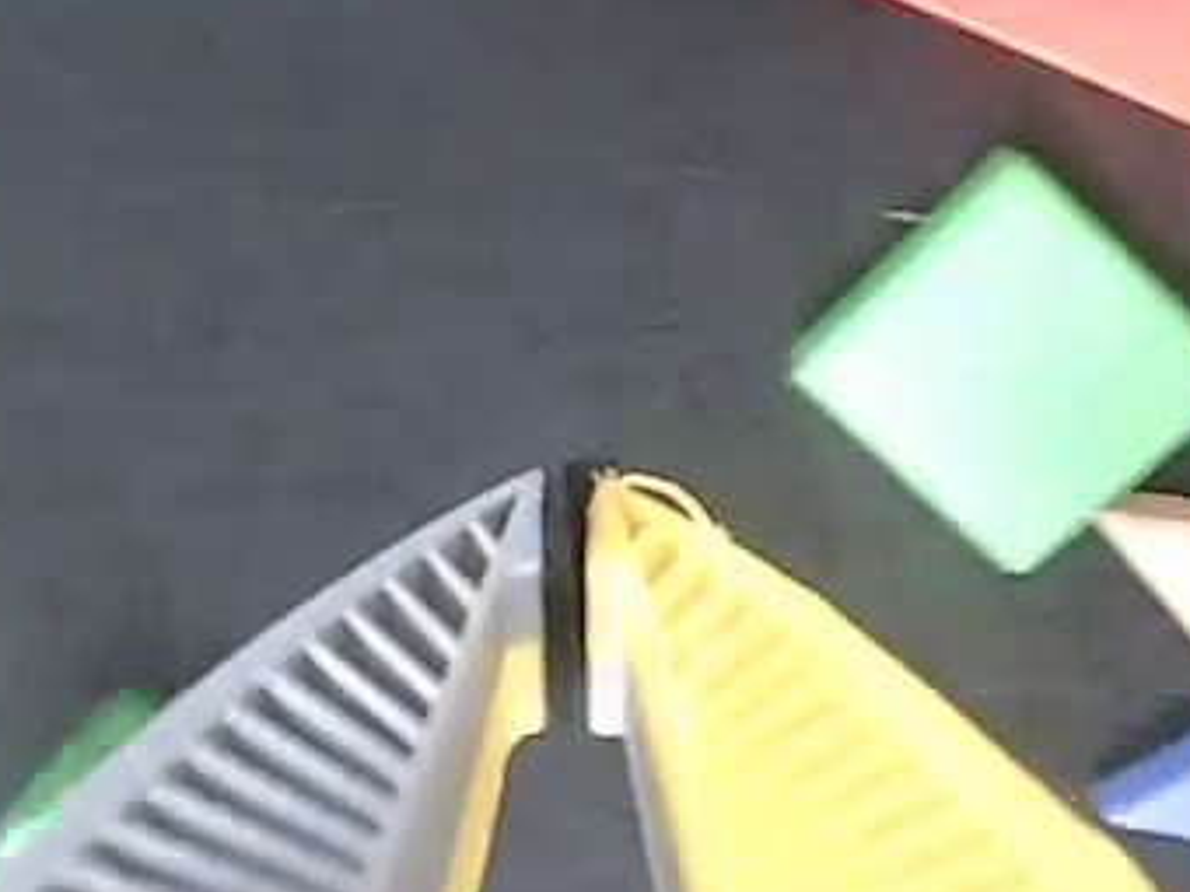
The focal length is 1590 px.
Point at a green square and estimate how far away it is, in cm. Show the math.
Pixel: (1023, 358)
Opposite edges: (891, 245), (1134, 488)
Size in the image = sqrt((1134 - 891)^2 + (488 - 245)^2) = 344 px
Actual size ≈ 3.8 cm
Distance from the camera = focal length * actual size / size in the image = 1590 * 3.8 / 344 = 17.6 cm
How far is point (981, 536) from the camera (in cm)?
17.9
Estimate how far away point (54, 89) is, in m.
0.182
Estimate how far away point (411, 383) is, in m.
0.190
